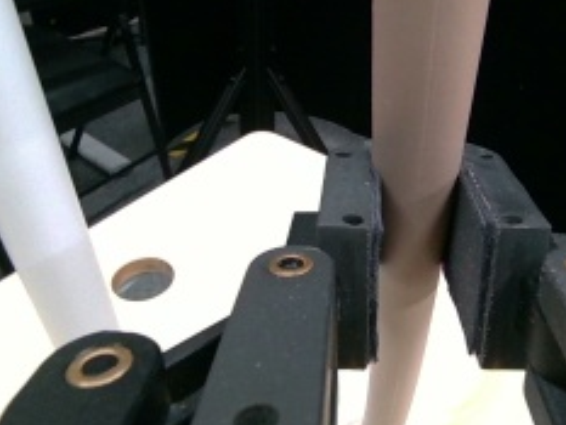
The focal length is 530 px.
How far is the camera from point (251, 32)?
1450 millimetres

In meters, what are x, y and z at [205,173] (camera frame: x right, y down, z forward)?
(-0.080, -0.042, 0.587)

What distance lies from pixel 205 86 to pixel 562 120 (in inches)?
40.25

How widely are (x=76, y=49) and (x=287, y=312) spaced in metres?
1.35

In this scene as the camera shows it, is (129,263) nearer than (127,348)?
No

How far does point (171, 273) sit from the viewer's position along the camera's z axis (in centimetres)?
48.4

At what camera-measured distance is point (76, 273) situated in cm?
15.1

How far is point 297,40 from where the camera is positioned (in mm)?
1517

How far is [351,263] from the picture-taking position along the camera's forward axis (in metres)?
0.08

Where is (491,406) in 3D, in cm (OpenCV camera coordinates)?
(15.2, 14.2, 37.1)

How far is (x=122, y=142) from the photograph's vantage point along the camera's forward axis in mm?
1747

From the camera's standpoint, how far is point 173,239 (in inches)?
20.08

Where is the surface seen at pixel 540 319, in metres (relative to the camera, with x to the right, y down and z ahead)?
(0.038, 0.016, 0.073)

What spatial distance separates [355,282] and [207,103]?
5.451 ft

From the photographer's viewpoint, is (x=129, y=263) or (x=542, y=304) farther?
(x=129, y=263)

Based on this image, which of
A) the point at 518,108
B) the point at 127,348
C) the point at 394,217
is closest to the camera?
the point at 127,348

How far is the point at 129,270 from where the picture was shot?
0.49 meters

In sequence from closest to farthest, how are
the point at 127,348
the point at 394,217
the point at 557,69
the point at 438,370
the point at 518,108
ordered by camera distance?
the point at 127,348 → the point at 394,217 → the point at 438,370 → the point at 557,69 → the point at 518,108

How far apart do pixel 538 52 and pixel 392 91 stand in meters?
1.19

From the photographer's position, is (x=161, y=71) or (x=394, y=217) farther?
(x=161, y=71)

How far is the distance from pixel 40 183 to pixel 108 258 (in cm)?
37.5

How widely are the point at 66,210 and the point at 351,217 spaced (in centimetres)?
8.5

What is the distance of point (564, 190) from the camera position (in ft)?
4.02
